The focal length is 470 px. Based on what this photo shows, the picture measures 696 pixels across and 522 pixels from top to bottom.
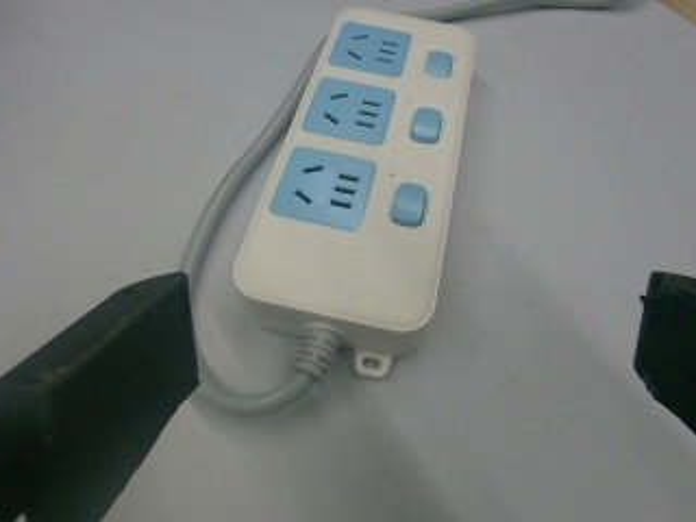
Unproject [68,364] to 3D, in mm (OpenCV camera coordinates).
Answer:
(-37, 14, 64)

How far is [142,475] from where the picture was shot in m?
0.157

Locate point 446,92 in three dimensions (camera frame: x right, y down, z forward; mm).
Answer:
(43, -74, 204)

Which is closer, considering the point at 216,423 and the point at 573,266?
the point at 216,423

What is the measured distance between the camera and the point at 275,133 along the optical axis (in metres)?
0.221

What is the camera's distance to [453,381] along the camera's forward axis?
171mm

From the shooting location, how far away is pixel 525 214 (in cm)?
20.7

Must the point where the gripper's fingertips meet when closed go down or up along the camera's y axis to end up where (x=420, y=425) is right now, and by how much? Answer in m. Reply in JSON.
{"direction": "down", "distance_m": 0.051}

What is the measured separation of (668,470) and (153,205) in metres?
0.223

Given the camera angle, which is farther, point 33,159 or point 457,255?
point 33,159

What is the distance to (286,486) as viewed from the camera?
155 millimetres

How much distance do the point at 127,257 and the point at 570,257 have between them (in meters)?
0.184

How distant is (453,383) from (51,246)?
0.557 ft

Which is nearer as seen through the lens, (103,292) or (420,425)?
(420,425)

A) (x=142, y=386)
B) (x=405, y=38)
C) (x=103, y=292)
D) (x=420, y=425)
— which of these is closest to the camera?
(x=142, y=386)

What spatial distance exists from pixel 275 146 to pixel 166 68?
8.1cm

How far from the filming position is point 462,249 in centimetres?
19.8

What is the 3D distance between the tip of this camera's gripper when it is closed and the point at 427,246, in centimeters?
5.6

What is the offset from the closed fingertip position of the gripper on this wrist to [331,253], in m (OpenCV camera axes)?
(-0.020, -0.009, 0.052)

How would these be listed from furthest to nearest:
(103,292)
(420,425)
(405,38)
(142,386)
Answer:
(405,38) > (103,292) > (420,425) > (142,386)

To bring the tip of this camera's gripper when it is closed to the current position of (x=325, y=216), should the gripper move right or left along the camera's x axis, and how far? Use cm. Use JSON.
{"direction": "left", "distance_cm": 2.3}

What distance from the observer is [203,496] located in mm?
154

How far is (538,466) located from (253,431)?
0.322ft

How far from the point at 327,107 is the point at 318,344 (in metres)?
0.100

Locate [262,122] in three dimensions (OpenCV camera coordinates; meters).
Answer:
(-0.042, -0.067, 0.233)

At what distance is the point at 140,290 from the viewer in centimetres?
8.4

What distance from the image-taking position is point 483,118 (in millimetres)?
235
